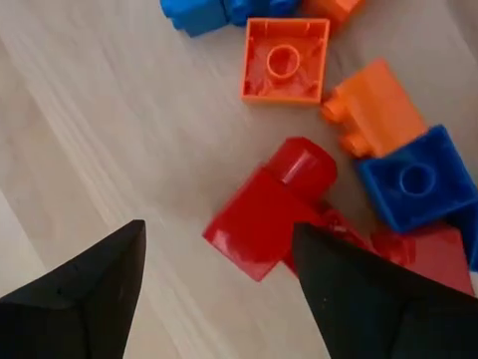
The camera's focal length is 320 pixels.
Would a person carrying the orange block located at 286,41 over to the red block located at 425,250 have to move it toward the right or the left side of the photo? Right.
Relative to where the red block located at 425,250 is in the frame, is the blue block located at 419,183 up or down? Up.
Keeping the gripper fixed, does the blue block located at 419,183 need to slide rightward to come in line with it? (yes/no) No.
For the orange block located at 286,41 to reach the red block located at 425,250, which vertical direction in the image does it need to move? Down.
